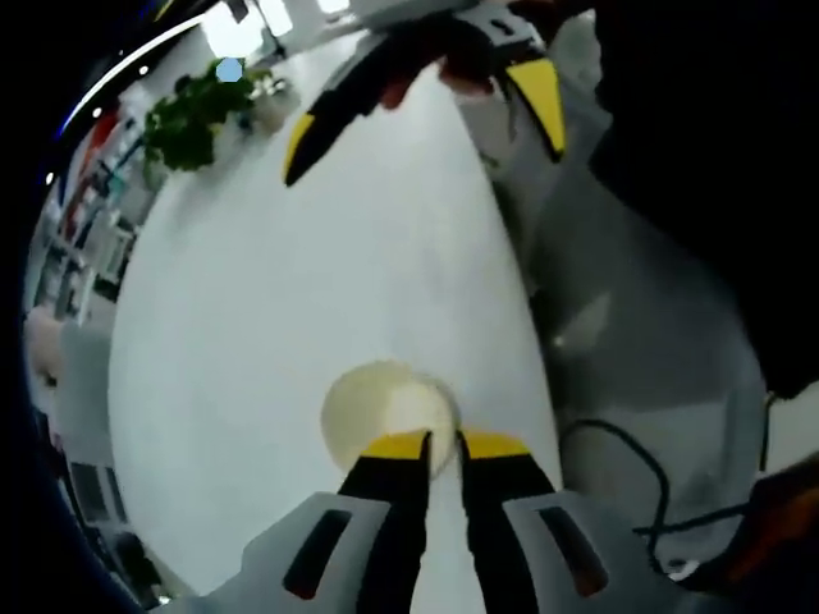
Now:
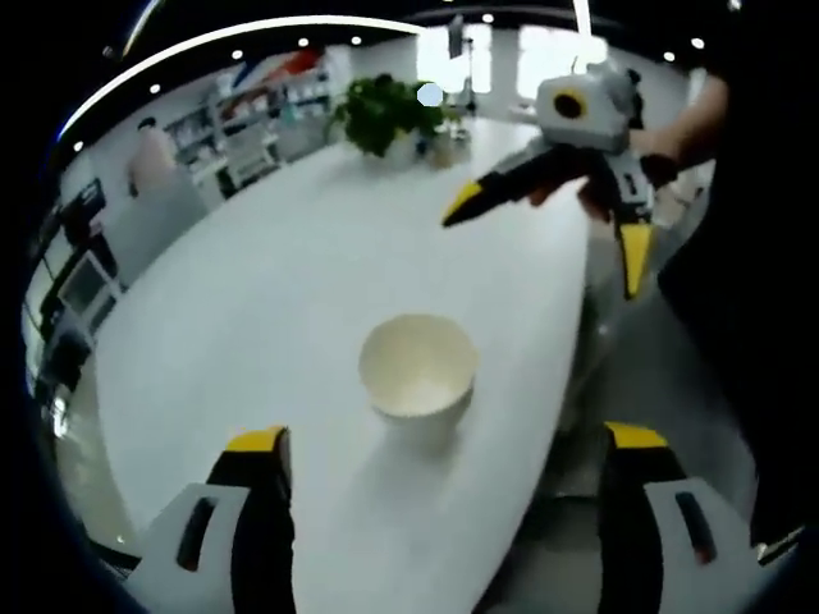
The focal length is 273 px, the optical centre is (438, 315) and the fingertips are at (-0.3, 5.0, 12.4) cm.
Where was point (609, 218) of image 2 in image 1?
[492, 87]
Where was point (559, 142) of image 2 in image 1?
[392, 24]
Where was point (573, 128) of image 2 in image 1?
[403, 1]
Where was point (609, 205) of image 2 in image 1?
[486, 71]
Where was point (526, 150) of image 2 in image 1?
[355, 53]
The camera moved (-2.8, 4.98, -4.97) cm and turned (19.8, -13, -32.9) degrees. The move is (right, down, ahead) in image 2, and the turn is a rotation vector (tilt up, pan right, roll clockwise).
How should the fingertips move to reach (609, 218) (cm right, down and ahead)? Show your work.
Match in image 1: (492, 87)
Lens distortion: too large to triangulate
Estimated depth ≈ 22.0 cm
Right of the camera ≈ 17.0 cm
Down from the camera ≈ -9.6 cm
Offset = (right, down, depth) - fingertips = (17.0, -9.6, 22.0) - (-0.3, 5.0, 12.4) = (17.3, -14.6, 9.6) cm
If I closed now, would that point be between the fingertips? no
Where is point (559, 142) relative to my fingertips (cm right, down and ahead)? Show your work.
Match in image 1: (392, 24)
Lens distortion: too large to triangulate
Estimated depth ≈ 19.0 cm
Right of the camera ≈ 10.8 cm
Down from the camera ≈ -15.4 cm
Offset = (right, down, depth) - fingertips = (10.8, -15.4, 19.0) - (-0.3, 5.0, 12.4) = (11.1, -20.4, 6.6) cm
If I closed now, would that point be between the fingertips? no
